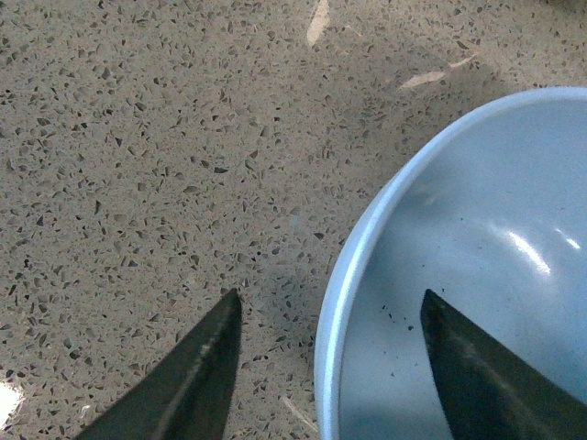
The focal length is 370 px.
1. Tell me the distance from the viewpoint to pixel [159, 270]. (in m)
Somewhere near 0.112 m.
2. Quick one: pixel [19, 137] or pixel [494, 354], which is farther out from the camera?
The farther one is pixel [19, 137].
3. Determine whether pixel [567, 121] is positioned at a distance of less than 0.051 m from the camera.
nope
